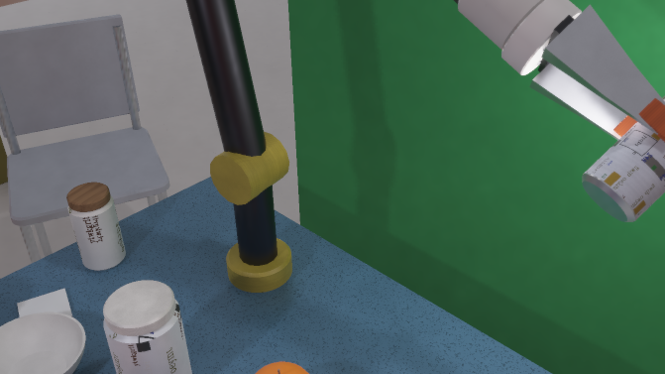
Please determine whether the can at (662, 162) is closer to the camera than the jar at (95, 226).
yes
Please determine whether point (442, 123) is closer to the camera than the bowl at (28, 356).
no
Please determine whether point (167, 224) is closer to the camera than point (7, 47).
yes
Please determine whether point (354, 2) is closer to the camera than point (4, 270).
yes
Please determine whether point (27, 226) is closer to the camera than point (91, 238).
no
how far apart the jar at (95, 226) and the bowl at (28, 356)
approximately 18.3 cm
